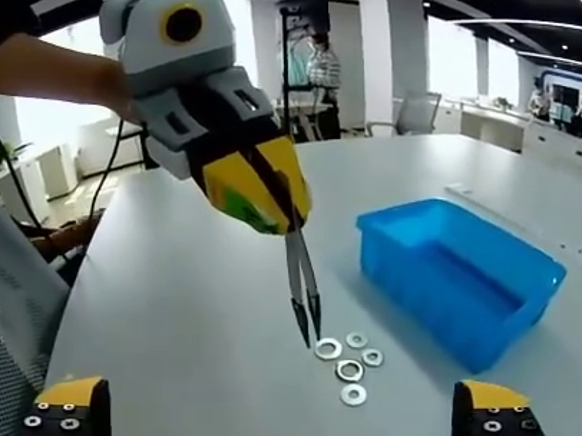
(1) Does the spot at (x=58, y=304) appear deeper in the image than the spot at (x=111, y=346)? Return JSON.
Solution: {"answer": true}
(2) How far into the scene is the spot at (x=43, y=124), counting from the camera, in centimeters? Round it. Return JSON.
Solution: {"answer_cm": 318}
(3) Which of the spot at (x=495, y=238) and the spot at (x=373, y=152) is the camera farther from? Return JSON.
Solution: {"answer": "spot at (x=373, y=152)"}
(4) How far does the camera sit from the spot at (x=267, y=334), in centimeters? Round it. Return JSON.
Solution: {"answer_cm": 21}
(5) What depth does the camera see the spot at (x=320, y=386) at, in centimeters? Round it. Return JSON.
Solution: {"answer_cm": 17}
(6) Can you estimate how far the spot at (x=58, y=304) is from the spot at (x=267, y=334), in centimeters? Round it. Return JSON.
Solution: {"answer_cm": 23}
